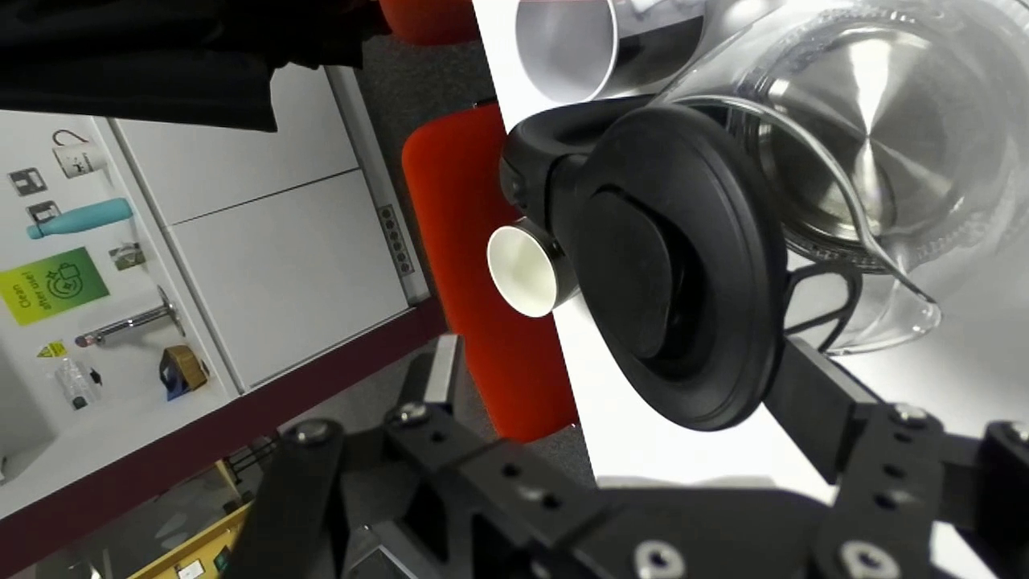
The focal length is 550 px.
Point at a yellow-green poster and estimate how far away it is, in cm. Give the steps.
Pixel: (55, 286)
Edge pixels: (42, 259), (60, 313)
Span in pixels = √((60 − 42)² + (313 − 259)²) = 57 px
Physical span ≈ 19.8 cm
Depth = focal length × physical span ÷ span in pixels = 550 × 19.8 ÷ 57 = 191.1 cm
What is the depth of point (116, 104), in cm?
81.3
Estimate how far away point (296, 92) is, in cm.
194.2
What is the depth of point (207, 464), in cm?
184.3
